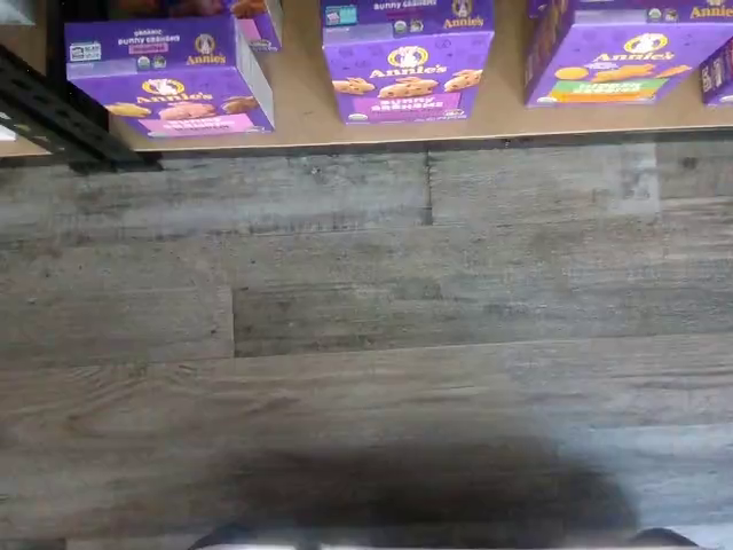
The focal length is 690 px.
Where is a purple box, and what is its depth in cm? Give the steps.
Position in the image: (406, 60)
Edge pixels: (326, 61), (485, 61)
Span in pixels = 485 - 326 = 159 px
True span ≈ 13.7 cm
Depth = focal length * true span / span in pixels = 690 * 13.7 / 159 = 59.5 cm
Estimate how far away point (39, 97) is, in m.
0.596
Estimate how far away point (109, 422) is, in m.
0.806
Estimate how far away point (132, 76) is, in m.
0.561
